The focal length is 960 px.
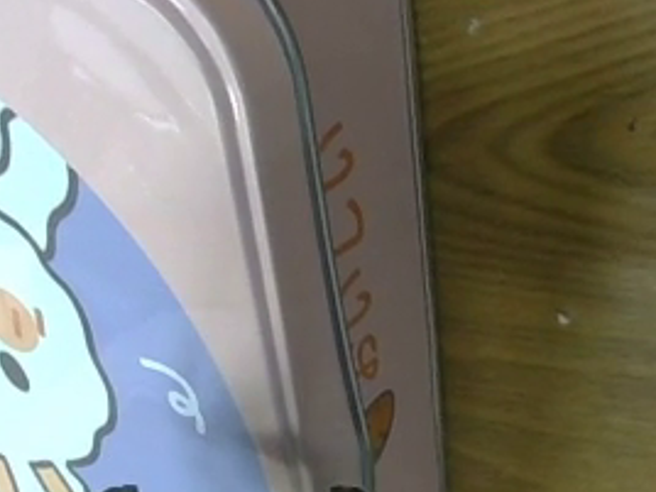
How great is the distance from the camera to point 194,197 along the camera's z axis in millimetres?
133

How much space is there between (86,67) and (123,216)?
22 mm

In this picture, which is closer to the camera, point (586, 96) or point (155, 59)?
point (155, 59)

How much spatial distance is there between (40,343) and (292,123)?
7.2cm

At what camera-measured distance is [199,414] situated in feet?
0.514

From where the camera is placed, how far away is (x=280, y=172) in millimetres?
134

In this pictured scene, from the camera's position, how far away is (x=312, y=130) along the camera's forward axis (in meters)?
0.138

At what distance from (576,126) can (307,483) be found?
0.246 feet

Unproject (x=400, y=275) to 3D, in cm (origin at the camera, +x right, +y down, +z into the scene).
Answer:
(1.4, 0.6, 18.6)

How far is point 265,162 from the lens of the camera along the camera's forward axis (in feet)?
0.433

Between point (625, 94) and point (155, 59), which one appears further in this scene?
point (625, 94)

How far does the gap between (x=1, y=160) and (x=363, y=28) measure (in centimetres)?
6.2

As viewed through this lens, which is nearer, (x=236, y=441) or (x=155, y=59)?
(x=155, y=59)

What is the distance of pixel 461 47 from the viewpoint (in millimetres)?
176

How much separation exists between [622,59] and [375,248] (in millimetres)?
51

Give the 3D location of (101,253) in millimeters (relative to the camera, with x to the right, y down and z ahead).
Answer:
(-35, 1, 149)

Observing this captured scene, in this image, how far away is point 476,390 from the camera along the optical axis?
0.205 meters

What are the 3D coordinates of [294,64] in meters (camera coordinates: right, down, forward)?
(-0.005, -0.024, 0.132)

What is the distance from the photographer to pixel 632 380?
7.12 inches

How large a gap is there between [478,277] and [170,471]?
0.071m

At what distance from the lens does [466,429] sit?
0.211 metres
